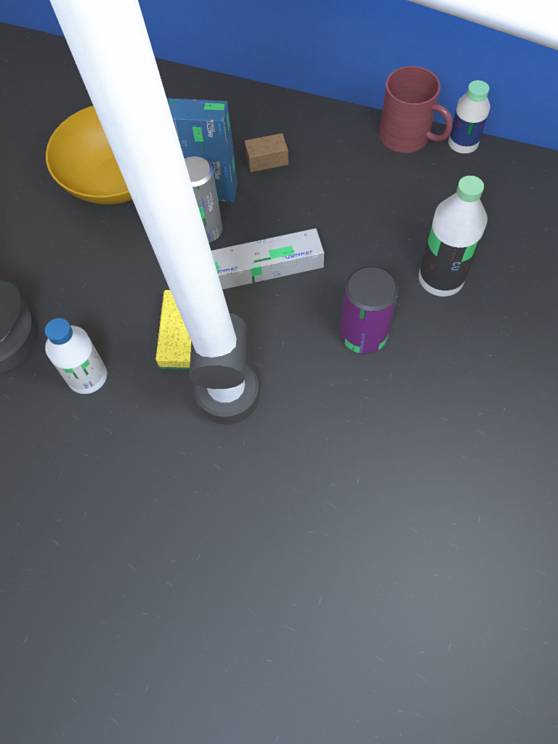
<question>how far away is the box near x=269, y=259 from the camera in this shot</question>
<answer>0.988 meters</answer>
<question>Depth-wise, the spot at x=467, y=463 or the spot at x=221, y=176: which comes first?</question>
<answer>The spot at x=467, y=463</answer>
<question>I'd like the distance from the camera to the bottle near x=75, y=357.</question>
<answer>0.862 meters</answer>
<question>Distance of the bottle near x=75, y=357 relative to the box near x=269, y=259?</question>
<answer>0.305 meters</answer>
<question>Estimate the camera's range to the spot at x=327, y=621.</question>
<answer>0.808 meters</answer>
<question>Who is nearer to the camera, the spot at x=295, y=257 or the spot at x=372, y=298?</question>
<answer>The spot at x=372, y=298</answer>
